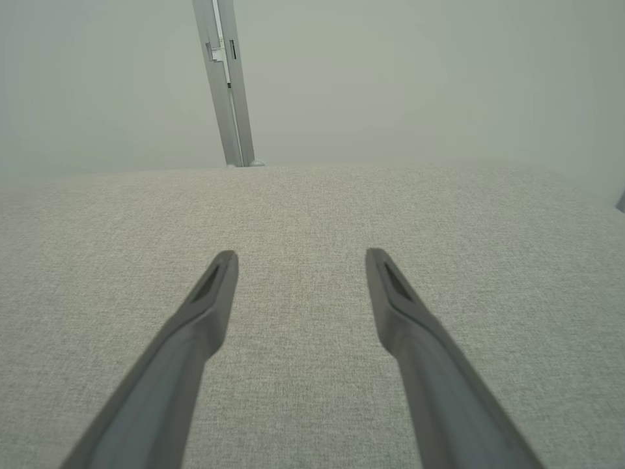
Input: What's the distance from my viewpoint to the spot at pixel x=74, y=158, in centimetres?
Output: 77.5 centimetres
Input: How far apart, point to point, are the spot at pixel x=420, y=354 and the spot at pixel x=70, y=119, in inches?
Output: 36.8 inches
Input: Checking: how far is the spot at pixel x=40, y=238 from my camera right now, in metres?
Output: 0.310 metres
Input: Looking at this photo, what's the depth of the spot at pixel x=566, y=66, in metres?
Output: 0.663 metres
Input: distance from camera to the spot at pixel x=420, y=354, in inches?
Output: 2.9 inches
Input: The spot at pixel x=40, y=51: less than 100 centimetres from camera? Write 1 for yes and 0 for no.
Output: 1
